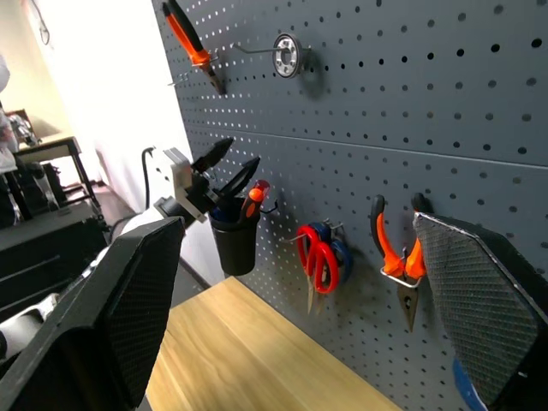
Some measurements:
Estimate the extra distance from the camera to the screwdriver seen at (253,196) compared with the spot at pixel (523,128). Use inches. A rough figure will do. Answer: 10 in
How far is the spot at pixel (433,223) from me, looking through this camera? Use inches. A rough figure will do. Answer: 4 in
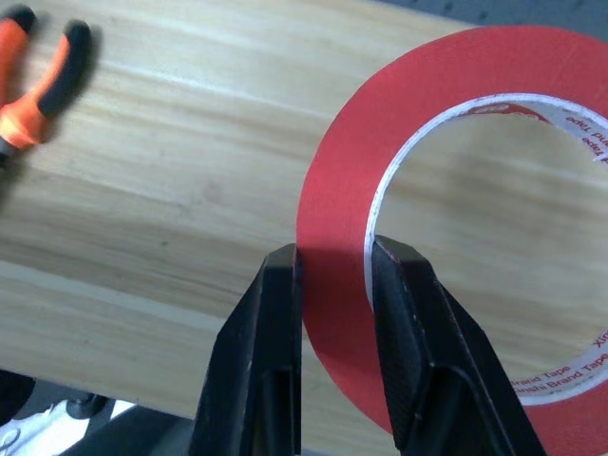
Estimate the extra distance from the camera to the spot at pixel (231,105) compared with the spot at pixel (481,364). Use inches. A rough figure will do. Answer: 7 in
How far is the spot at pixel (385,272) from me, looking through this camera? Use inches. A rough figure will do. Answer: 3 in
